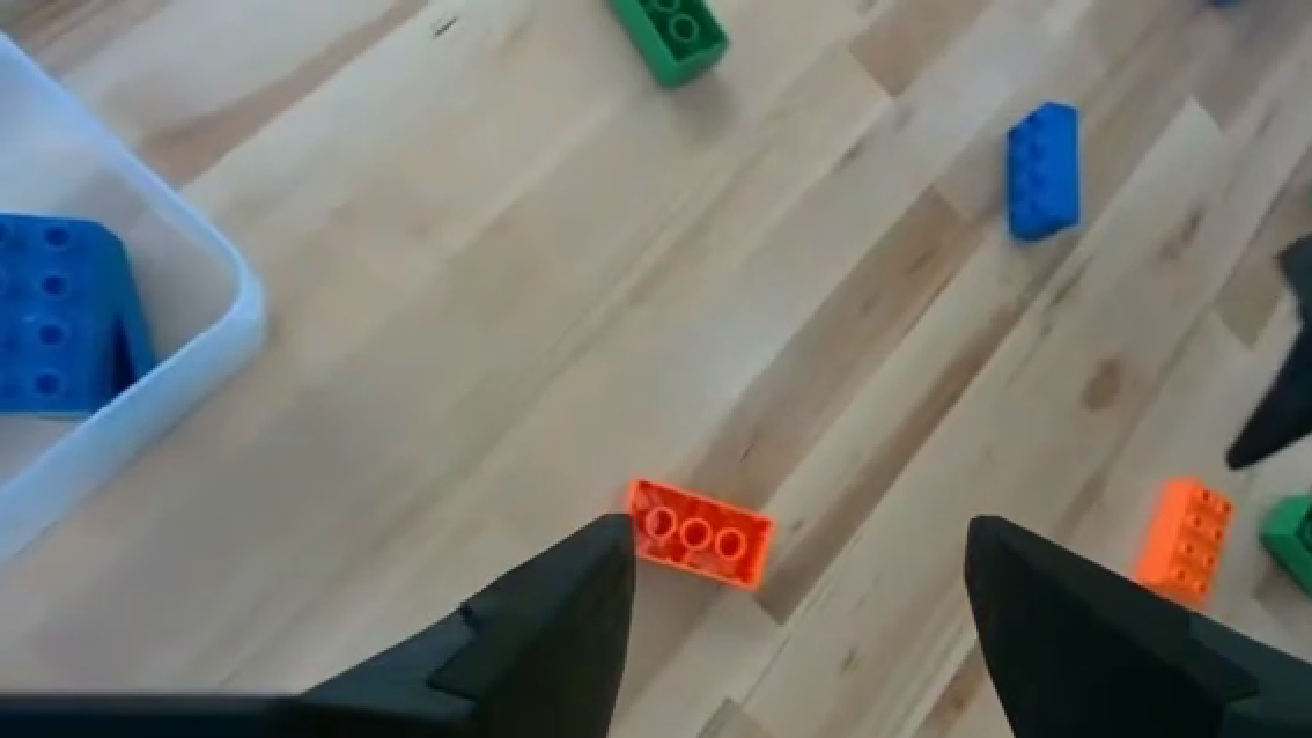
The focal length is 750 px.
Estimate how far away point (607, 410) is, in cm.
33.6
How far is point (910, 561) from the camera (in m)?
0.375
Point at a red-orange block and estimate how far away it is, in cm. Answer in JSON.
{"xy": [702, 535], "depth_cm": 32.3}
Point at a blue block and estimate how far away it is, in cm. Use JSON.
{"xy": [1047, 135], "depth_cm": 39.3}
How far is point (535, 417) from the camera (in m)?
0.326
